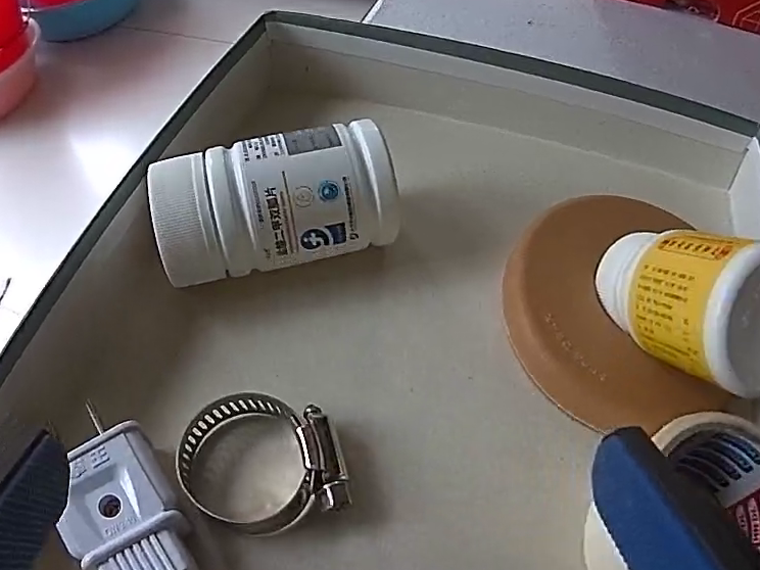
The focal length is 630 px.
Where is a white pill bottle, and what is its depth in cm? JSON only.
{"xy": [275, 202], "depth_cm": 16.9}
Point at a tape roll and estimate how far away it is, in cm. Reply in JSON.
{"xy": [745, 488], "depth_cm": 13.0}
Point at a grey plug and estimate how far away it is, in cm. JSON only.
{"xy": [127, 519], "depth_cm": 13.0}
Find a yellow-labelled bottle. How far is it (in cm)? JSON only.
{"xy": [709, 310], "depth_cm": 11.3}
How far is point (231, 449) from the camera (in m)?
0.157
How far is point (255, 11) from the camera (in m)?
1.333
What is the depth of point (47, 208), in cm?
97.4
